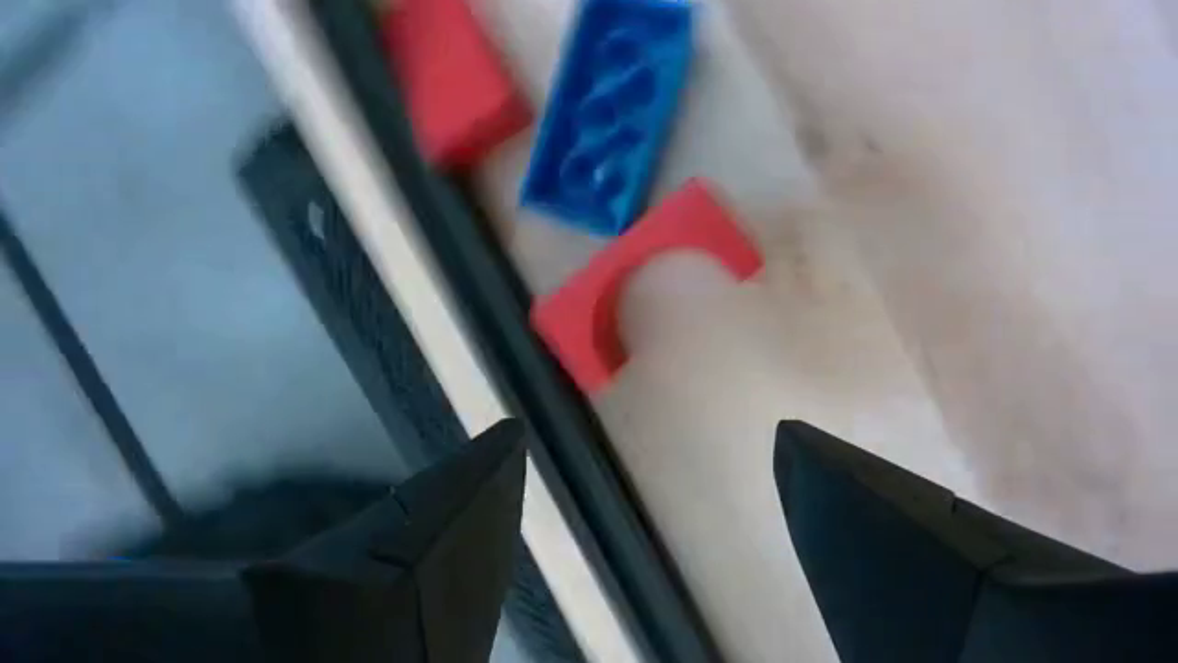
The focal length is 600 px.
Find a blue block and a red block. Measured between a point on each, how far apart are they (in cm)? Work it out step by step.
Blue block: pixel (608, 120), depth ≈ 16.9 cm
Red block: pixel (468, 104), depth ≈ 17.5 cm
Gap across the image ≈ 4.2 cm
Depth gap = 17.5 − 16.9 = 0.6 cm
Total distance = √(gap across the image² + depth gap²) = √(4.2² + 0.6²) = 4.2 cm
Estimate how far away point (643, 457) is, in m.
0.20
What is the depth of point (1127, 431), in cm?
16.2
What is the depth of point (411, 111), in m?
0.18
